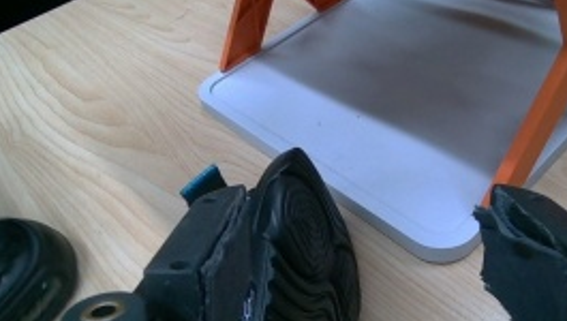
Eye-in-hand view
Operator: Range to point (422,13)? No need to be exact. Use a full sentence.
Robot: In this image, the depth of point (422,13) is roughly 38 cm.
Operator: What is the range offset of point (525,13) behind point (185,257)? No need to be exact. Use a full sentence.
Robot: With point (185,257) set to zero depth, point (525,13) sits at 28 cm.
Operator: Which of the two, point (185,174) or point (433,170), is further from the camera? Use a full sentence.
Robot: Of point (185,174) and point (433,170), the one farther from the camera is point (185,174).
Operator: What's the camera-distance offset of point (116,16) beyond point (394,46)? No need to be exact. Use a full sentence.
Robot: The additional distance from the camera to point (116,16), beyond point (394,46), is 16 cm.
